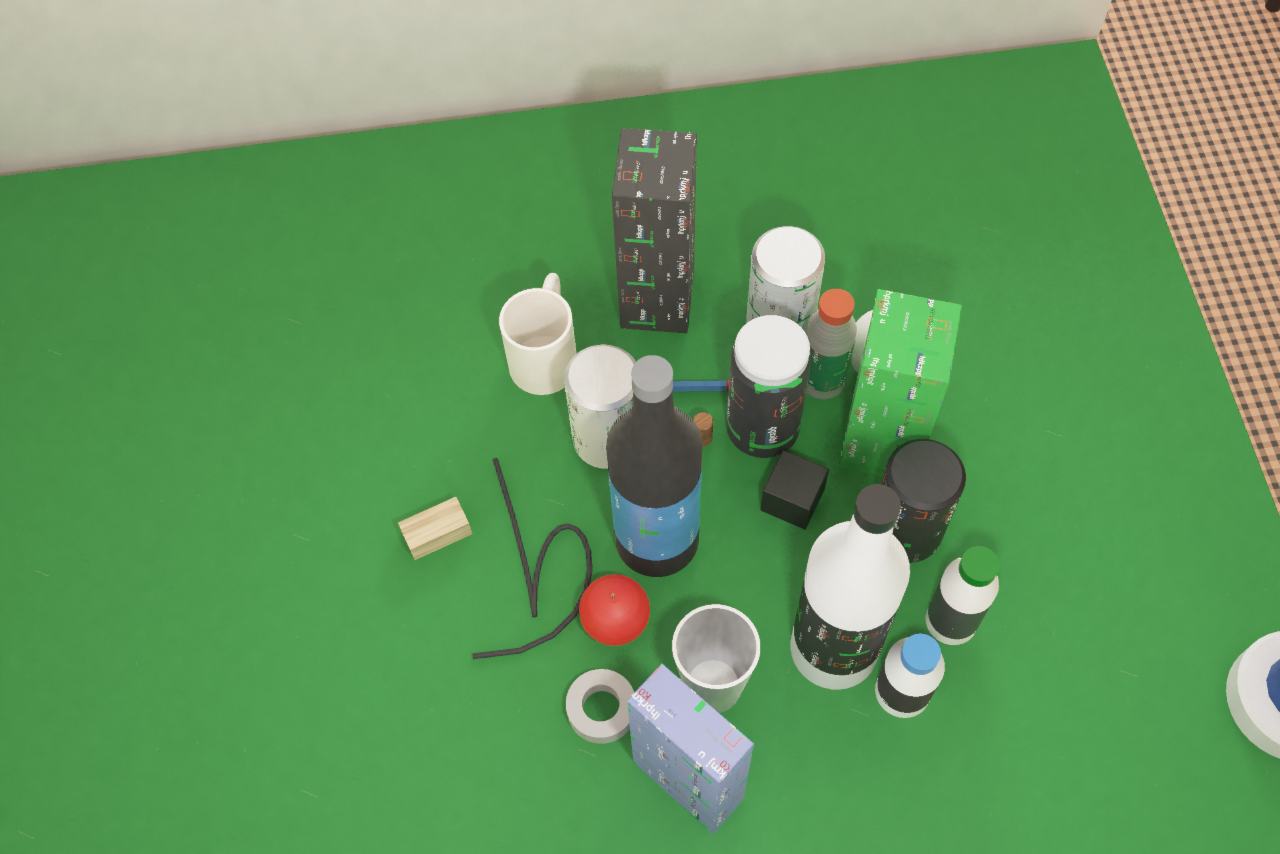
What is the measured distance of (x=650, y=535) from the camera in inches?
46.20

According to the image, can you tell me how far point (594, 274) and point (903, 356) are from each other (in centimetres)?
38.7

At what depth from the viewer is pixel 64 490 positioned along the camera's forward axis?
51.58 inches

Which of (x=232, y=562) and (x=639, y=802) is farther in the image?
(x=232, y=562)

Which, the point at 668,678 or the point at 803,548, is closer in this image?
the point at 668,678

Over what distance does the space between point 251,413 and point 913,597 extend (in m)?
0.641

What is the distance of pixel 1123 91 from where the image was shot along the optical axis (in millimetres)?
2538

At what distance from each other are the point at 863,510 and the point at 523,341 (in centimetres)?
50.9

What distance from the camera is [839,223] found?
142.9 centimetres

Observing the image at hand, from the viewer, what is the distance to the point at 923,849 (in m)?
1.143

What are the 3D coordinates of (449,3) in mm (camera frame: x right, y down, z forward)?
(-186, -414, 1377)

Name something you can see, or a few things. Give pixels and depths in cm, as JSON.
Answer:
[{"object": "bottle", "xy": [655, 475], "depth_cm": 108.3}, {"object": "box", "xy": [655, 228], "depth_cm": 122.3}]

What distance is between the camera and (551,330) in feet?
4.462

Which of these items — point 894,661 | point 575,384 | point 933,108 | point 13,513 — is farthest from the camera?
point 933,108

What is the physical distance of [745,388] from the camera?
120.2 centimetres

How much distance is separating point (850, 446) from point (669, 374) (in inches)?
12.12

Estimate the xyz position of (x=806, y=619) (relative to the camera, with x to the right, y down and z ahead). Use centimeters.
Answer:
(13.2, 15.2, 111.4)

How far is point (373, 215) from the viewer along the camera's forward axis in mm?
1447
